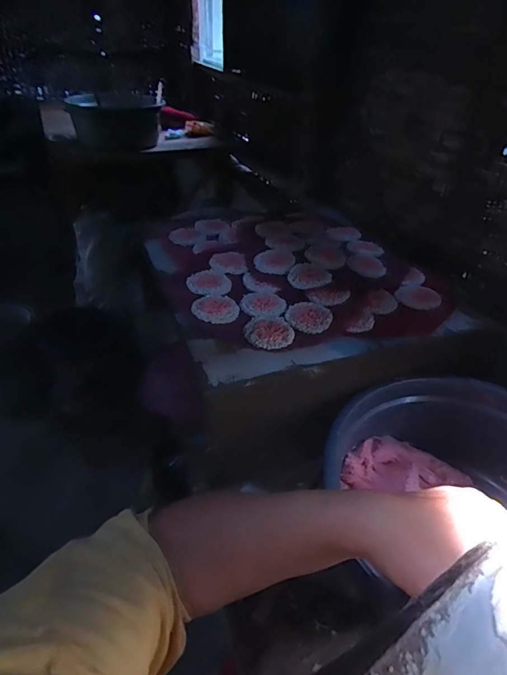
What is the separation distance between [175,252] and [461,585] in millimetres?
820

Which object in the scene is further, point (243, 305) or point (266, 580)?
point (243, 305)

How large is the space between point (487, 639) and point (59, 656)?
0.627 feet

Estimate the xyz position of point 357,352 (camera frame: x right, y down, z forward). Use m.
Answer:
(0.165, 0.024, 0.667)

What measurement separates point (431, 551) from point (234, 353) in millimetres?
455

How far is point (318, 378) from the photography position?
25.10 inches

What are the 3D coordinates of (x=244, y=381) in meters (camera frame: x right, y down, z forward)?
(-0.012, 0.063, 0.600)

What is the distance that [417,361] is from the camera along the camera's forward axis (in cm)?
69.8

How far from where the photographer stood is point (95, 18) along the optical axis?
7.251ft

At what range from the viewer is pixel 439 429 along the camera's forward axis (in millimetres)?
736

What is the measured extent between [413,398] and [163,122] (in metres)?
1.704

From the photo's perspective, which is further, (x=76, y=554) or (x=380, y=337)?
(x=380, y=337)

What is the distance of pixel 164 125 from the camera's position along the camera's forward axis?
6.183 ft

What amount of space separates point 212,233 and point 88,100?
1.120 metres

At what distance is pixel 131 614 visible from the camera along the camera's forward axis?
256 mm

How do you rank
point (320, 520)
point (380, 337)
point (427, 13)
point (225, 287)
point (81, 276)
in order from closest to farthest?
point (320, 520)
point (380, 337)
point (225, 287)
point (427, 13)
point (81, 276)

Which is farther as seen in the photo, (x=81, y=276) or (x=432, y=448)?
(x=81, y=276)

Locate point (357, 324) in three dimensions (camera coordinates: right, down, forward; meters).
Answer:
(0.173, -0.021, 0.703)

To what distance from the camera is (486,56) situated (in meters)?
1.083

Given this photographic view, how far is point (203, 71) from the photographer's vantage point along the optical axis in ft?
6.889

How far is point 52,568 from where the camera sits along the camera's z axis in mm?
253

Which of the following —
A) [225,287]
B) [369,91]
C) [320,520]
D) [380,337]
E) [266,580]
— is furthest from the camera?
[369,91]

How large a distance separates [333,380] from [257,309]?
0.183 m
